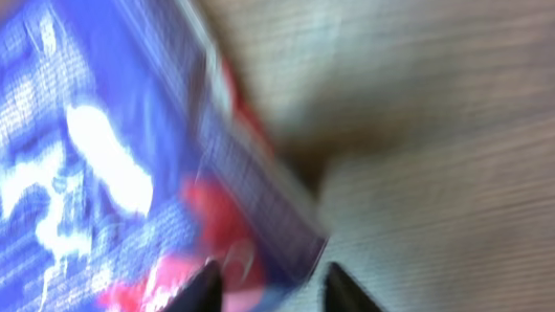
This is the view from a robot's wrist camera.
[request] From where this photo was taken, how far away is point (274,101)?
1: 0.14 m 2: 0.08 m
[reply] 1
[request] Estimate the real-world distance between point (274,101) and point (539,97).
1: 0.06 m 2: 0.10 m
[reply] 2
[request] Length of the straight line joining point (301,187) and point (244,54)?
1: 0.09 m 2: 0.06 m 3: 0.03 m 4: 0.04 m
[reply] 2
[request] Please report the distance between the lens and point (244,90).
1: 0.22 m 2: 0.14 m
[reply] 2
